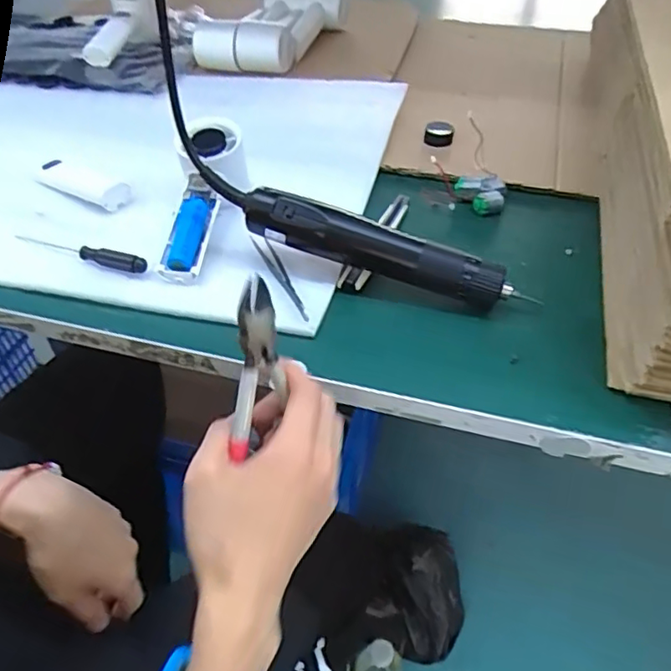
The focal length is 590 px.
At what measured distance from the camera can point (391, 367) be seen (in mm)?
417

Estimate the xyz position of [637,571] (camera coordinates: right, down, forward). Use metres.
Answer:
(0.492, 0.385, 0.968)

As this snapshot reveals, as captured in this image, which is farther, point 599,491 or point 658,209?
point 599,491

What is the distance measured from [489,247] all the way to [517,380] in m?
0.152

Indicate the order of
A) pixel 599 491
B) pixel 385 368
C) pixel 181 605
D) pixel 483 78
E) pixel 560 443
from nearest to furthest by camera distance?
1. pixel 560 443
2. pixel 385 368
3. pixel 181 605
4. pixel 483 78
5. pixel 599 491

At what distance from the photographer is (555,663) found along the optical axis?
0.981 m

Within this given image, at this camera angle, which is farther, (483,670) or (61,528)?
(483,670)

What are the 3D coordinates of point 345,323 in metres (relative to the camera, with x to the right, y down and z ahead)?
(0.007, -0.009, 0.441)

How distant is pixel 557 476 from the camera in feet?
3.353

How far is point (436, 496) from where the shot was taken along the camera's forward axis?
1.104 m

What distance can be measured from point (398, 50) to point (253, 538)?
88.9cm

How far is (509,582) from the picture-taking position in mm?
1039

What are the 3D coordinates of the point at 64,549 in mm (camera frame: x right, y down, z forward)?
(-179, 141, 386)

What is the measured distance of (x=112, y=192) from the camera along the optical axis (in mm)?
535

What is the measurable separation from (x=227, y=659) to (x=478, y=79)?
851 millimetres

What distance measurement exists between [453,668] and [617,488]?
1.348 ft

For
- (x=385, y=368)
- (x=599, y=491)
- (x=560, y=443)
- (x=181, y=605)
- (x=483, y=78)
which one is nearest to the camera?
(x=560, y=443)

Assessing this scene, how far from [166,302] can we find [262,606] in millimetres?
240

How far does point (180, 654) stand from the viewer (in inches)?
12.20

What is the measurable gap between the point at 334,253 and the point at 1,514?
0.285 metres

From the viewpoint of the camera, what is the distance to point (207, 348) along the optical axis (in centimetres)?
41.8

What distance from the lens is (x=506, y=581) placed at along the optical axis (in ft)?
3.414
